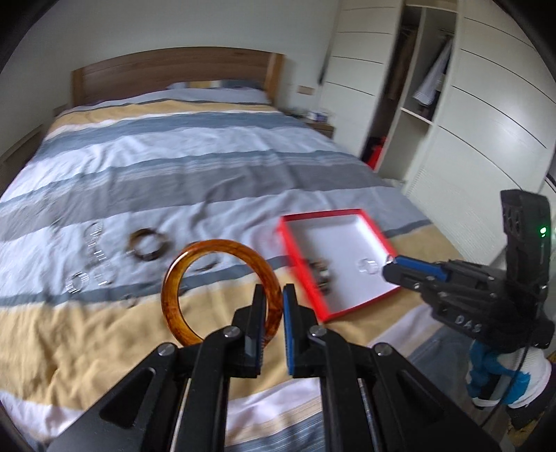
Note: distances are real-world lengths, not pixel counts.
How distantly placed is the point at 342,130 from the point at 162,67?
1.637 m

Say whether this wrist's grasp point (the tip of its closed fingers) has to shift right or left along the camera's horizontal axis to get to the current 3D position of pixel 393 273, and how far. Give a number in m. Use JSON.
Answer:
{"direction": "right", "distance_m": 0.105}

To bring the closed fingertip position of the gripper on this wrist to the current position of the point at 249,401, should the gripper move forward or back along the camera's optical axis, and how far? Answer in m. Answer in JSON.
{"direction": "forward", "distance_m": 0.070}

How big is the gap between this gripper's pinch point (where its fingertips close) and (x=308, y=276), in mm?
199

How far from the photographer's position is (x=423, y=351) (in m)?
0.257

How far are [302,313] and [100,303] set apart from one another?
32.0 cm

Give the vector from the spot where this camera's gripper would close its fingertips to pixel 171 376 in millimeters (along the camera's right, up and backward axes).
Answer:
(-33, -12, 79)

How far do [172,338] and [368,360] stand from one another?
0.848ft

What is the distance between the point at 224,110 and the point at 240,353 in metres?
1.382

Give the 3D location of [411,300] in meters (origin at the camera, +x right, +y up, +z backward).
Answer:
(0.270, -0.132, -0.347)

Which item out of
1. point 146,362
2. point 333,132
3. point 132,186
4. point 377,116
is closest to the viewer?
point 146,362

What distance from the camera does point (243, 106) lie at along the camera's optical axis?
4.123ft

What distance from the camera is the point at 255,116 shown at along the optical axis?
1.106m

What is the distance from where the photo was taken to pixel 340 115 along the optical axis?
166.3 cm

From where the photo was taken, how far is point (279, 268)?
0.355 m

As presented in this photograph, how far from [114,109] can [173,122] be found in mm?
596

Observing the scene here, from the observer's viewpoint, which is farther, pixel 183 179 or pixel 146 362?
pixel 183 179

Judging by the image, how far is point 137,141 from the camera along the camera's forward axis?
2.162 ft

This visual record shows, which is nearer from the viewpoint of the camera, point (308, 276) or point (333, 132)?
point (308, 276)

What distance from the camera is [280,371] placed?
23.2 centimetres

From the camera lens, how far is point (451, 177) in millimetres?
901

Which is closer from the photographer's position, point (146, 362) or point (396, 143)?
point (146, 362)

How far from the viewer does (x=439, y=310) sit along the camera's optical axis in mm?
102

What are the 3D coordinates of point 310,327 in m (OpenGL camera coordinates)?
(0.015, -0.038, -0.081)

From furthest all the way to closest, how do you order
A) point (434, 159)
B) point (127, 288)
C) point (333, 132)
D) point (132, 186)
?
point (333, 132) → point (434, 159) → point (132, 186) → point (127, 288)

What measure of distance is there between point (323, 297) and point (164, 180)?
1.516 ft

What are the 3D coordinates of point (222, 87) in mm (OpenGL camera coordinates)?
(-395, 1114, -1309)
